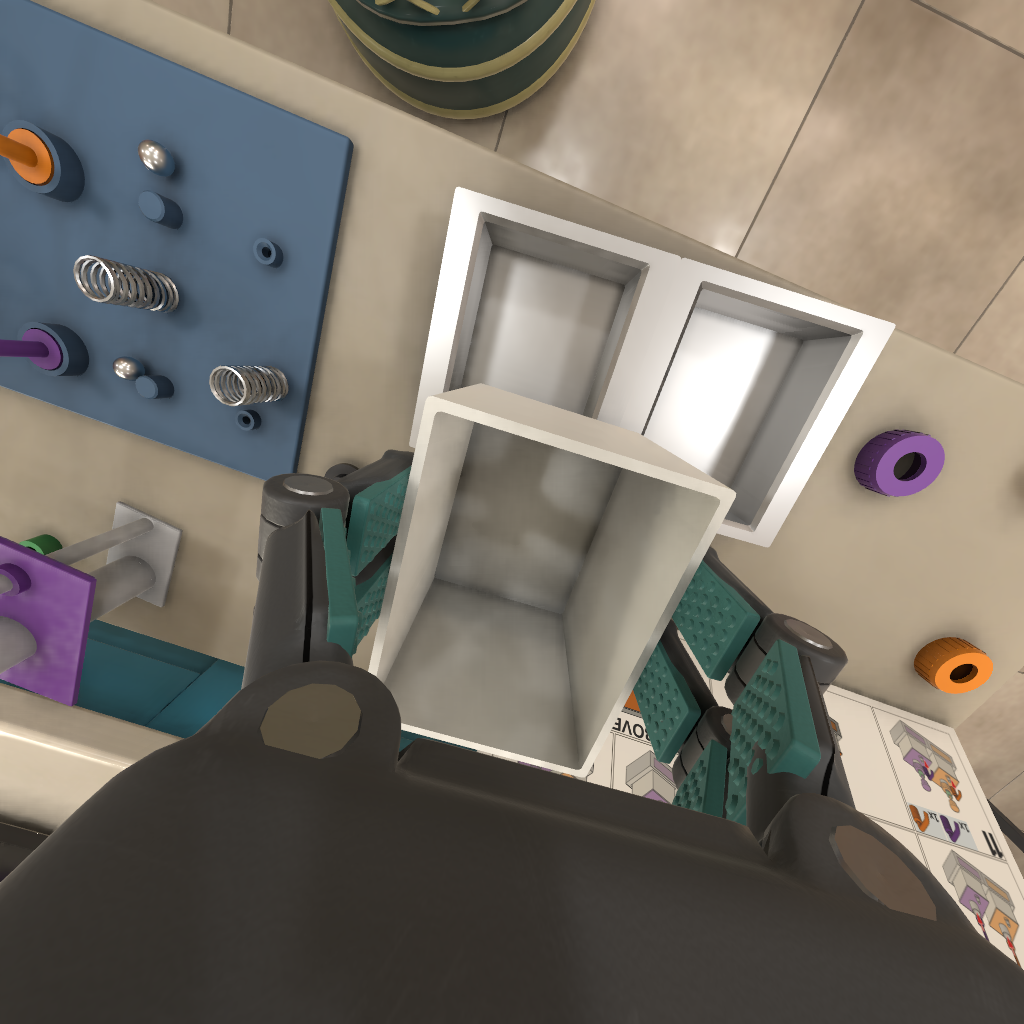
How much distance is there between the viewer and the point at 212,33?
0.218m

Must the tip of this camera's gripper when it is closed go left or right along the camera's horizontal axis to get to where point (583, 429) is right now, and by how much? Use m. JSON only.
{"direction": "right", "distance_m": 0.018}

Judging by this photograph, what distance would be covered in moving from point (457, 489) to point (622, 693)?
0.412 ft

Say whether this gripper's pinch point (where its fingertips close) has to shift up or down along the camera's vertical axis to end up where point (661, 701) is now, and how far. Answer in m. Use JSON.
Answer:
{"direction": "down", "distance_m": 0.033}

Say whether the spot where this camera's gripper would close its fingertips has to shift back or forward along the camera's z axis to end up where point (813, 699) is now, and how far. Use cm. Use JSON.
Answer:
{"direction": "back", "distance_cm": 6.3}

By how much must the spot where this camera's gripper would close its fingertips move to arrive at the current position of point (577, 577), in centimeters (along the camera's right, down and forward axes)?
(3.1, 1.6, 9.4)

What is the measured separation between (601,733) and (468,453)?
137 mm

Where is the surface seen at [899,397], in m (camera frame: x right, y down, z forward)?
(0.264, -0.078, 0.264)

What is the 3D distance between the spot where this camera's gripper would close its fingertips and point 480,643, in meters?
0.076

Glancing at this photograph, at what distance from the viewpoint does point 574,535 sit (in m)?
0.213

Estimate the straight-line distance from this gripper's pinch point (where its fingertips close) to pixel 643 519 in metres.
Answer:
0.055

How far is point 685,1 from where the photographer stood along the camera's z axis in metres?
0.769

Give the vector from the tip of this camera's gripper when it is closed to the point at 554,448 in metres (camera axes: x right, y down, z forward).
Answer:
(0.016, -0.053, 0.070)

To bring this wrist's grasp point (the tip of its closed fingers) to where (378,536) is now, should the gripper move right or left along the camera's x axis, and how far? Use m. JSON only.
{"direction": "left", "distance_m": 0.040}

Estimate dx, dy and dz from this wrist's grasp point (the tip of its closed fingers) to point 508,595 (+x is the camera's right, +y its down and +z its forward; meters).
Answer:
(-0.008, 0.028, 0.101)

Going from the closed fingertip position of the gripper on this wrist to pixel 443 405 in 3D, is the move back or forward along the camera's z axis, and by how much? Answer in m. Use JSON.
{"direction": "back", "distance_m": 0.029}

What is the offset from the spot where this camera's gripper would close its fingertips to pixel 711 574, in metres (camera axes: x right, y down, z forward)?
(0.048, -0.004, -0.022)

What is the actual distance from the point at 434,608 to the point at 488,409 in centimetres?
12.7

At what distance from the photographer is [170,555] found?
1.098ft

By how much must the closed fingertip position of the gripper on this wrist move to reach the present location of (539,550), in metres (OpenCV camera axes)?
(0.009, 0.001, 0.090)
